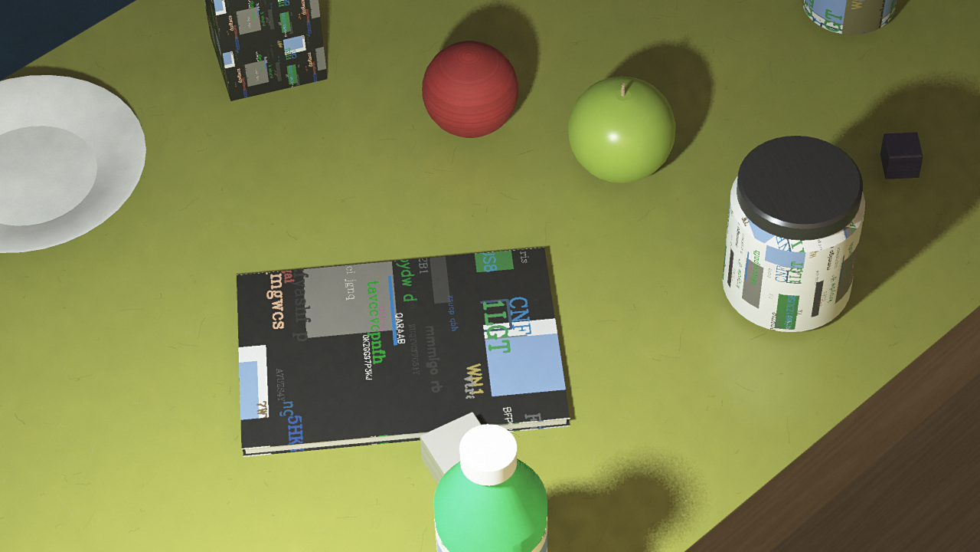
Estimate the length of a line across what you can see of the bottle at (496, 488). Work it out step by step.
True size ≈ 5.8 cm
Edges: (436, 488), (544, 488)
Size in the image = 544 - 436 = 108 px
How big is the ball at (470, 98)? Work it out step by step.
True size ≈ 6.6 cm
Edges: (470, 41), (470, 137)
Size in the image = 137 - 41 = 96 px
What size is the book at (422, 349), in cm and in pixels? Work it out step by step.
True size ≈ 20.3 cm
Edges: (239, 366), (557, 337)
Size in the image = sqrt((557 - 239)^2 + (366 - 337)^2) = 319 px
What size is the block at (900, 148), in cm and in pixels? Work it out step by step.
True size ≈ 3.1 cm
Edges: (900, 132), (902, 178)
Size in the image = sqrt((902 - 900)^2 + (178 - 132)^2) = 46 px
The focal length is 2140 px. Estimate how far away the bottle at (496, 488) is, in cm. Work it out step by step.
Depth = focal length * true size / size in the image = 2140 * 5.8 / 108 = 114.9 cm
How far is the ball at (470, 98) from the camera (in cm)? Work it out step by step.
Depth = focal length * true size / size in the image = 2140 * 6.6 / 96 = 147.1 cm
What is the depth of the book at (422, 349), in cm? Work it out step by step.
Depth = focal length * true size / size in the image = 2140 * 20.3 / 319 = 136.2 cm
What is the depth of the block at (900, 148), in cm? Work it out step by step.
Depth = focal length * true size / size in the image = 2140 * 3.1 / 46 = 144.2 cm
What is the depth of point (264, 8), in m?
1.461
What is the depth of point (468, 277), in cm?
140.1
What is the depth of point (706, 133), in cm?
148.9
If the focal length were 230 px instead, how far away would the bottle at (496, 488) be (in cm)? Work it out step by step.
Depth = focal length * true size / size in the image = 230 * 5.8 / 108 = 12.4 cm
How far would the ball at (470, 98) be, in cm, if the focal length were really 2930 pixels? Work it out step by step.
Depth = focal length * true size / size in the image = 2930 * 6.6 / 96 = 201.4 cm
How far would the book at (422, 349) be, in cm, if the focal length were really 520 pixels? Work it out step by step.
Depth = focal length * true size / size in the image = 520 * 20.3 / 319 = 33.1 cm
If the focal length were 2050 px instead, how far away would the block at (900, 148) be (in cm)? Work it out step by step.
Depth = focal length * true size / size in the image = 2050 * 3.1 / 46 = 138.2 cm
